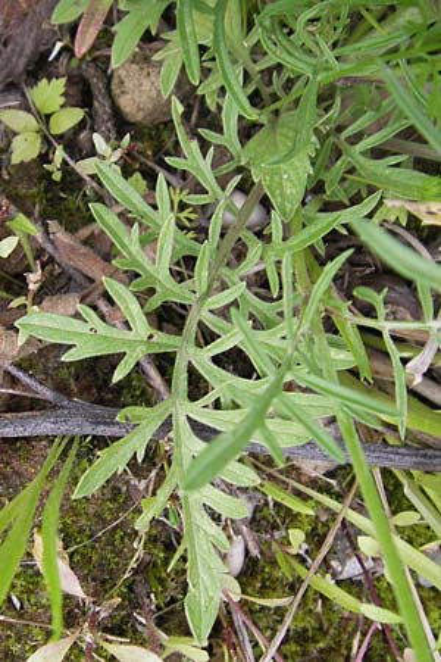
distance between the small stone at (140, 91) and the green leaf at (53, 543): 18 centimetres
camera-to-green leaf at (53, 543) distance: 34 centimetres
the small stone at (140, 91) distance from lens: 45 centimetres
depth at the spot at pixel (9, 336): 42 centimetres
